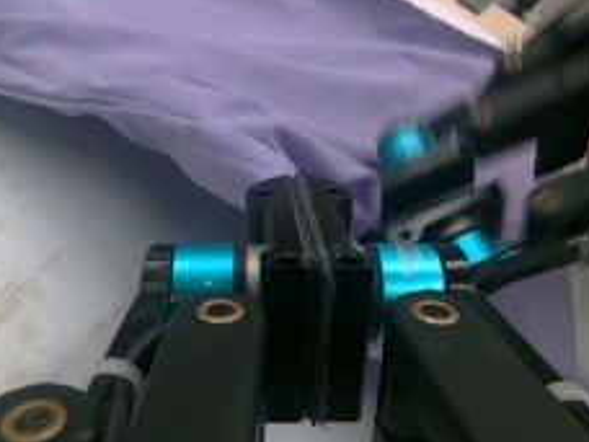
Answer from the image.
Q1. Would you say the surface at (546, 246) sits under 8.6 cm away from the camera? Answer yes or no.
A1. No.

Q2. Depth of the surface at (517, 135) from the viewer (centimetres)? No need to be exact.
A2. 17 cm.

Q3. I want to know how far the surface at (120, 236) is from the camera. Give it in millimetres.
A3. 163 mm.

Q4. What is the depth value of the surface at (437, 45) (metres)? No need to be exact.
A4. 0.28 m.

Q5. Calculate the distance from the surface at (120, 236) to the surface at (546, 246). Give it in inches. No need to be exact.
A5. 5 in.

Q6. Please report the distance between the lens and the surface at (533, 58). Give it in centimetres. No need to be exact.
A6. 17 cm.

